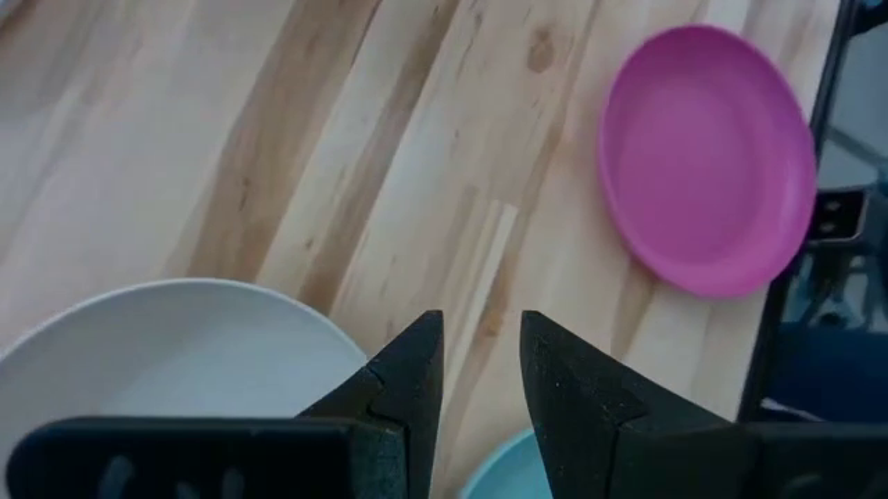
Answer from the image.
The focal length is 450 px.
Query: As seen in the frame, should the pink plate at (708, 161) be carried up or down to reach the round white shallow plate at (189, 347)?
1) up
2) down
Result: 2
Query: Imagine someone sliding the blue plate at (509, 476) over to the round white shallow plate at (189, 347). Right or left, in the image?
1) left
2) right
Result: 1
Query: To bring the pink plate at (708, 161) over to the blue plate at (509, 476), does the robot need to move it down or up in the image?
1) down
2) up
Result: 1
